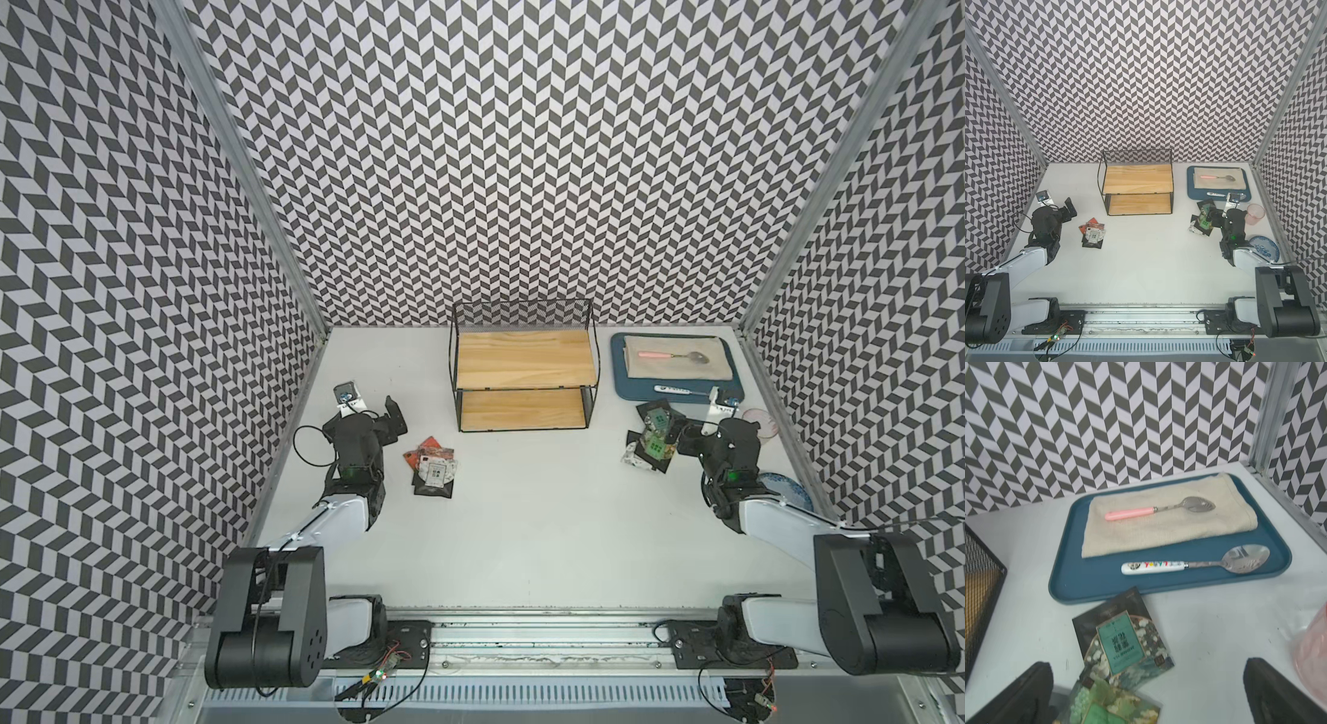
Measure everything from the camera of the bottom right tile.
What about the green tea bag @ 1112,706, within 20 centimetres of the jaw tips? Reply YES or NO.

YES

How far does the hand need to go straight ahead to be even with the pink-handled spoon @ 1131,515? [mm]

280 millimetres

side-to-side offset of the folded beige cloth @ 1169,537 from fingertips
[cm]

right: 5.5 centimetres

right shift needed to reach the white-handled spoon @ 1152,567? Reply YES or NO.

YES

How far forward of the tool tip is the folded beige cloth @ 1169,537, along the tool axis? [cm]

22.0 centimetres

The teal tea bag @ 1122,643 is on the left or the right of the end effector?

left

